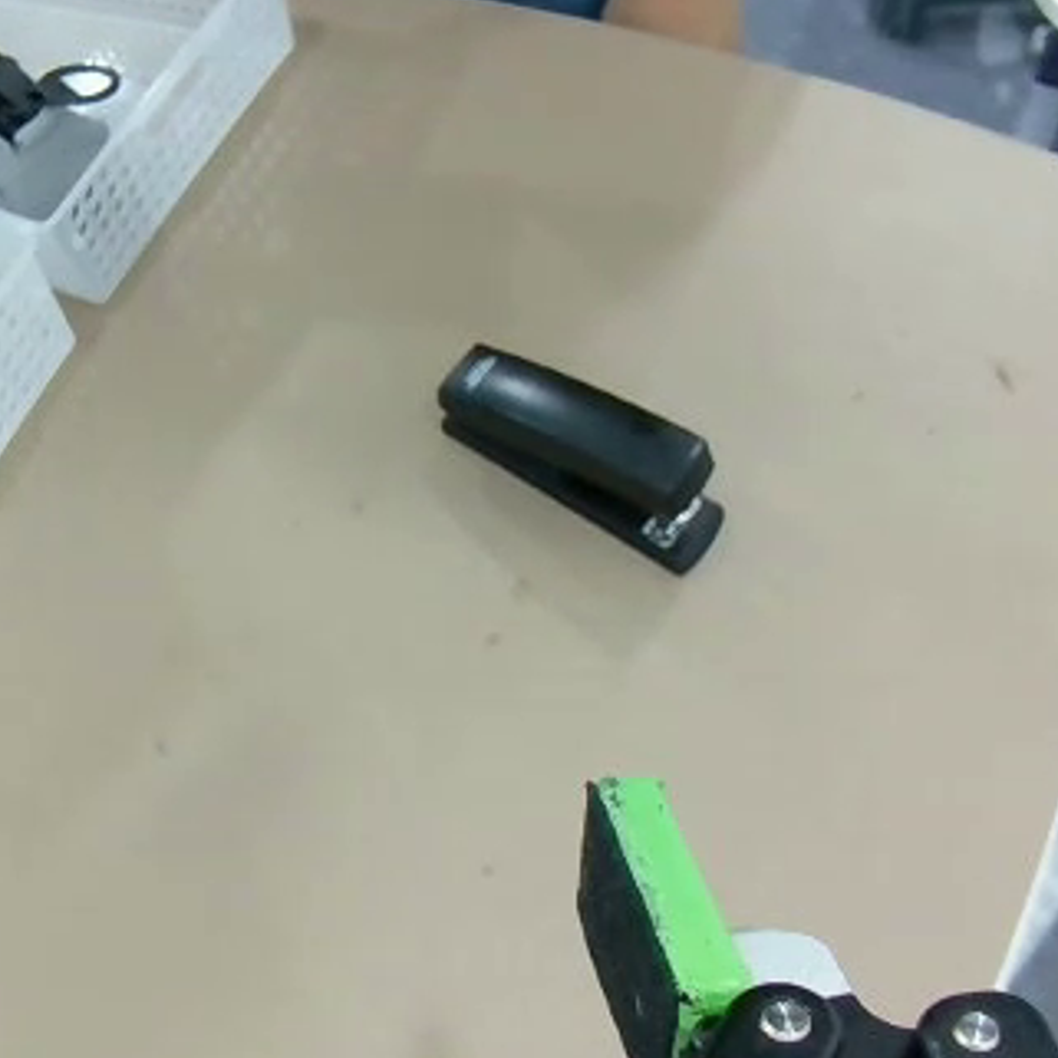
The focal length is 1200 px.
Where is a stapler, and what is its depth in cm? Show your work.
Location: (585, 459)
Opposite edges: (457, 364), (721, 526)
Span in the image = √((721 − 457)² + (526 − 364)²) = 310 px
Actual span ≈ 11.9 cm
Depth = focal length × actual span ÷ span in the image = 1200 × 11.9 ÷ 310 = 46.1 cm
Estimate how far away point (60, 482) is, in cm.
52.4
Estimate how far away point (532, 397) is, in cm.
44.3
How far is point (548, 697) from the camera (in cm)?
44.0
